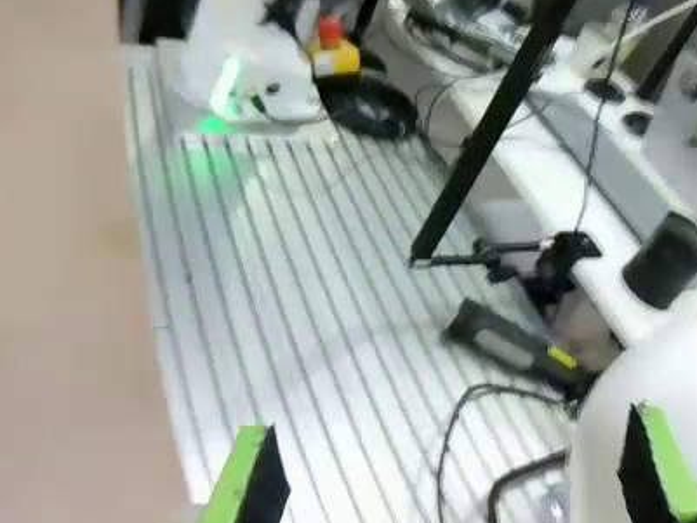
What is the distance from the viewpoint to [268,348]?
2.042 ft

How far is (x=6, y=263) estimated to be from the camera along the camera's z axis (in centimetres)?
41.5

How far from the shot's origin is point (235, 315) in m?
0.64

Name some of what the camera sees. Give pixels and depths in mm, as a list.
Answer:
- slotted metal base plate (299, 303): 675 mm

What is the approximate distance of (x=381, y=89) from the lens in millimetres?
1003

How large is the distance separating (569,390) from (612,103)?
657 mm

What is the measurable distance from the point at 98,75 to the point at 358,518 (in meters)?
0.50

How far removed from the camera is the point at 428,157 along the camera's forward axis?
0.96 metres

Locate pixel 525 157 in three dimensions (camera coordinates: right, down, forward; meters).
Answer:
(0.248, -0.148, 0.850)

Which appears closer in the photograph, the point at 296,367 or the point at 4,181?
the point at 4,181

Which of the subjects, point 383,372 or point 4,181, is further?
point 383,372

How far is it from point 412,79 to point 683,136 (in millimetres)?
445

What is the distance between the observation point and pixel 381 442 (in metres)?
0.58

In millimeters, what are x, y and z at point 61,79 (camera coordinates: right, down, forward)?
(-296, -183, 579)

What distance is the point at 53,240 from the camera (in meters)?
0.44

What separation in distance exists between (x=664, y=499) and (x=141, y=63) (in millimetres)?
942

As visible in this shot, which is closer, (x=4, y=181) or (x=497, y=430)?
(x=4, y=181)

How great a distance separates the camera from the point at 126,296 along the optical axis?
43.4 centimetres
